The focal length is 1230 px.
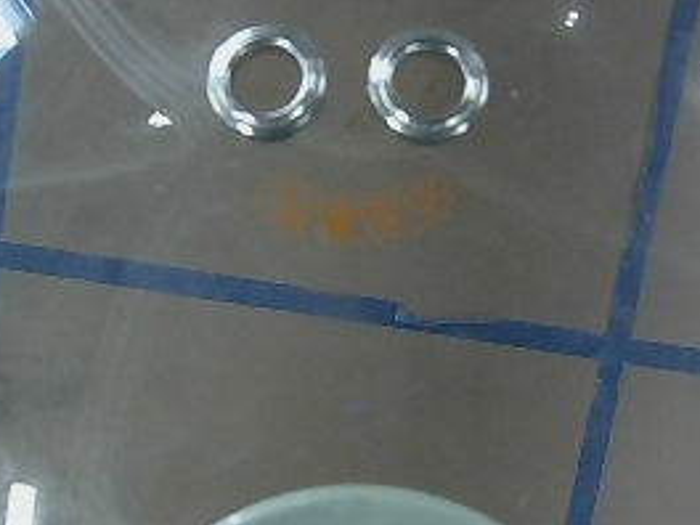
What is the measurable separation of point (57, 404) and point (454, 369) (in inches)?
5.68

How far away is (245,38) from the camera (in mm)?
249

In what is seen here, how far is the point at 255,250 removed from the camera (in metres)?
0.409

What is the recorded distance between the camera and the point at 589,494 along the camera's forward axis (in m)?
0.468

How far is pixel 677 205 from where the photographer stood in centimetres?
39.8

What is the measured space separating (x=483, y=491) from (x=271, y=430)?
0.089 meters

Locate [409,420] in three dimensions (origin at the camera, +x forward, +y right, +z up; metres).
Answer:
(0.447, 0.022, -0.058)

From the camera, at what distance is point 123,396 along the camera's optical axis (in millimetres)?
422

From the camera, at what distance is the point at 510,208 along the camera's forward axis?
40.5cm

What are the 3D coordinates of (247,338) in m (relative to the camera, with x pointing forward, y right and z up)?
(0.433, -0.036, -0.027)

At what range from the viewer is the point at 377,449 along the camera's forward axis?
44.3cm

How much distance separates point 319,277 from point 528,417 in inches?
4.00

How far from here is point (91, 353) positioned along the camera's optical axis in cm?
42.2

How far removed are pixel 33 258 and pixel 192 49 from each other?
0.699 feet

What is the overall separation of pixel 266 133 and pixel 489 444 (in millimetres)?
225

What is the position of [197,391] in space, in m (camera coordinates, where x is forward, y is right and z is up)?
(0.429, -0.054, -0.045)

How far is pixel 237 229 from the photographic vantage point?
0.395 meters

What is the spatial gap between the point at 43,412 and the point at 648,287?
0.701 feet
